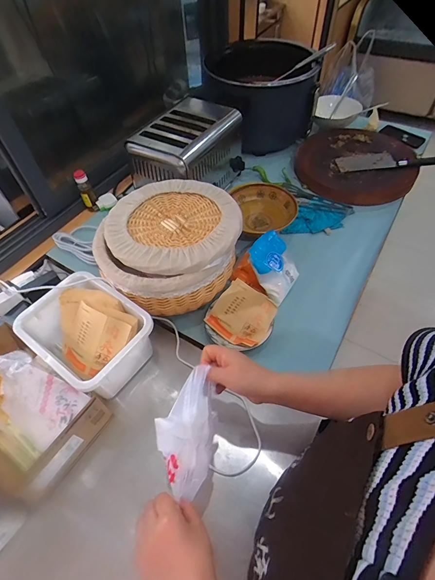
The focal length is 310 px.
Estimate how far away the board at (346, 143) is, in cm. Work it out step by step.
Opposite edges: (295, 156), (417, 177)
Physical size ≈ 42.1 cm
Size in pixels = √((417 - 295)² + (177 - 156)²) = 124 px
Depth = focal length · physical size / size in pixels = 310 · 42.1 / 124 = 105.2 cm
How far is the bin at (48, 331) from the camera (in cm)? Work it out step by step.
Opposite edges: (47, 292), (135, 373)
Physical size ≈ 25.0 cm
Size in pixels = √((135 - 47)² + (373 - 292)²) = 120 px
Depth = focal length · physical size / size in pixels = 310 · 25.0 / 120 = 64.6 cm
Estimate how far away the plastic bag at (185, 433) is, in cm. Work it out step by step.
Opposite edges: (192, 370), (192, 502)
Physical size ≈ 18.6 cm
Size in pixels = 502 - 370 = 132 px
Depth = focal length · physical size / size in pixels = 310 · 18.6 / 132 = 43.7 cm
